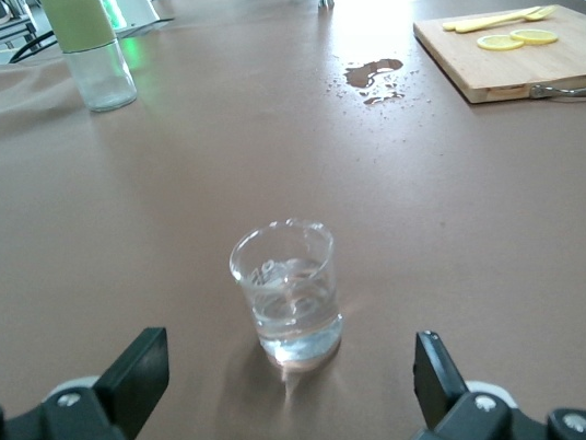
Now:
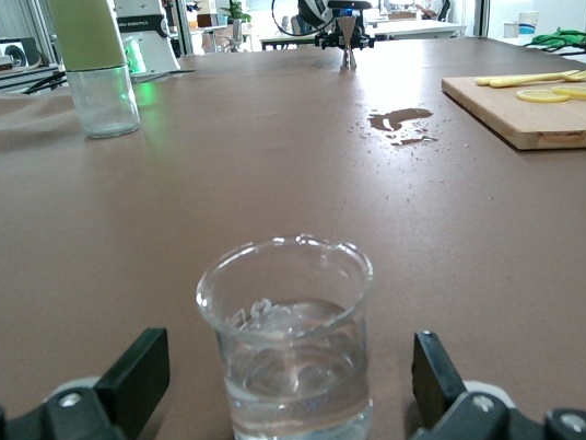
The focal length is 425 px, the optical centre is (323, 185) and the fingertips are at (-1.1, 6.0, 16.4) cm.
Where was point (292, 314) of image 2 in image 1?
[287, 267]
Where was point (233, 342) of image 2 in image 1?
[252, 290]
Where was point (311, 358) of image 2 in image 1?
[302, 293]
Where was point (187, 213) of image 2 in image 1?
[197, 186]
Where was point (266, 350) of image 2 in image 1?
[273, 293]
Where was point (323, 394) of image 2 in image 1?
[311, 313]
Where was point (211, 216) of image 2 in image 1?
[216, 187]
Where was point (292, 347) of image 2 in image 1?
[289, 290]
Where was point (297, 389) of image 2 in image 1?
[295, 312]
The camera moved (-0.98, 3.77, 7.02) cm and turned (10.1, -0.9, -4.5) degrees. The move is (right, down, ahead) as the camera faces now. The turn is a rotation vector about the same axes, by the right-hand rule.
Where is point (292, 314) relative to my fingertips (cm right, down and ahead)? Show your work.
Match in image 1: (287, 267)
Lens distortion: small
Corrected for the turn = (287, 267) rotated by (-10.1, 0.9, 4.5) degrees = (282, 345)
Disparity in y = 345 - 314 = 31 px
Pixels from centre = 345 - 185 = 160 px
Depth = (focal length * move down - pixels from centre * move ahead) / disparity = (425 * 3.77 - 160 * 7.02) / 31 = (1602.25 - 1123.2) / 31 = 479.05 / 31 = 15.5 cm
Right of the camera = (x - centre x) * depth / focal length = (292 - 323) * 15.5 / 425 = -1.1 cm
Down from the camera = (y - centre y) * depth / focal length = (314 - 185) * 15.5 / 425 = 4.7 cm
Offset = (right, down, depth) - fingertips = (-1.1, 4.7, 15.5) - (-1.1, 6.0, 16.4) = (0.0, -1.3, -0.9) cm
Between the fingers? maybe
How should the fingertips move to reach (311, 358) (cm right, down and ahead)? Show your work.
Match in image 1: (302, 293)
Lens distortion: small
Corrected for the turn = (302, 293) rotated by (-10.1, 0.9, 4.5) degrees = (296, 375)
Disparity in y = 375 - 358 = 17 px
Pixels from centre = 375 - 185 = 190 px
Depth = (focal length * move down - pixels from centre * move ahead) / disparity = (425 * 3.77 - 190 * 7.02) / 17 = (1602.25 - 1333.8) / 17 = 268.45 / 17 = 15.8 cm
Right of the camera = (x - centre x) * depth / focal length = (311 - 323) * 15.8 / 425 = -0.4 cm
Down from the camera = (y - centre y) * depth / focal length = (358 - 185) * 15.8 / 425 = 6.4 cm
Offset = (right, down, depth) - fingertips = (-0.4, 6.4, 15.8) - (-1.1, 6.0, 16.4) = (0.7, 0.4, -0.6) cm
Between the fingers? yes
